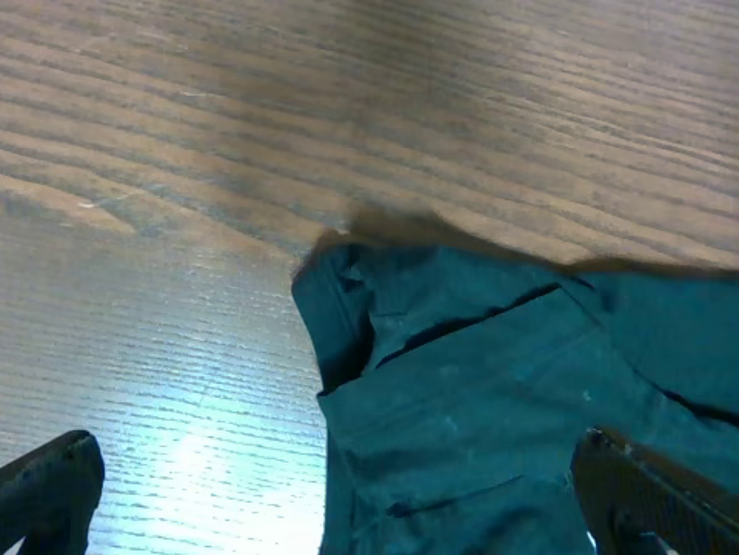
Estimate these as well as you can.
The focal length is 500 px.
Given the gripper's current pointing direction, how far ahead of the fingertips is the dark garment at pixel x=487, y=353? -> 12.0 centimeters.
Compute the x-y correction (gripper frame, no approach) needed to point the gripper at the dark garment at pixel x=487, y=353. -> Right by 6.8 centimeters, down by 6.0 centimeters.
